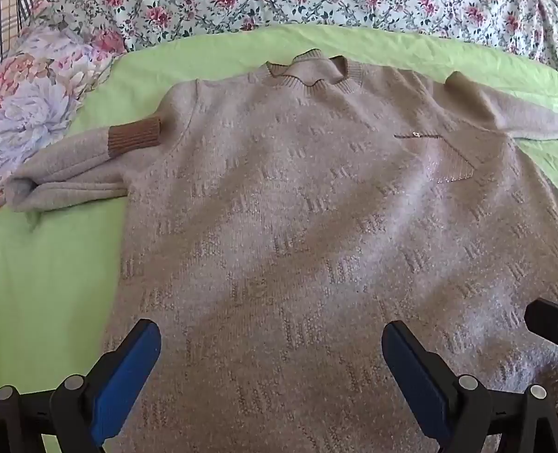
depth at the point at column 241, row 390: 14.1 centimetres
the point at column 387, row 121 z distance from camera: 30.0 centimetres
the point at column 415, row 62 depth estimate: 40.5 centimetres
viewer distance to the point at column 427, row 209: 21.8 centimetres
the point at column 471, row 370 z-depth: 12.8 centimetres
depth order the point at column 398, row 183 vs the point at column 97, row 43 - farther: the point at column 97, row 43
